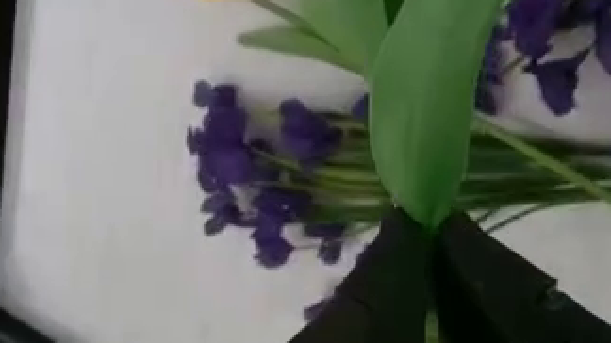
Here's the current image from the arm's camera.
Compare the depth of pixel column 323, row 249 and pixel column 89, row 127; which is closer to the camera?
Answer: pixel column 323, row 249
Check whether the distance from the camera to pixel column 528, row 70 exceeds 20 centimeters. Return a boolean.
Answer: true
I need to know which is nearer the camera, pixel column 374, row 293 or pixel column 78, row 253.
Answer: pixel column 374, row 293
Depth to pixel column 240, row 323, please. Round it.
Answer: ~37 centimeters
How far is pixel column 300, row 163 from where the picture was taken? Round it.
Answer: ~29 centimeters
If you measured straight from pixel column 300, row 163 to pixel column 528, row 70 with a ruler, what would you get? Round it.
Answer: ~11 centimeters
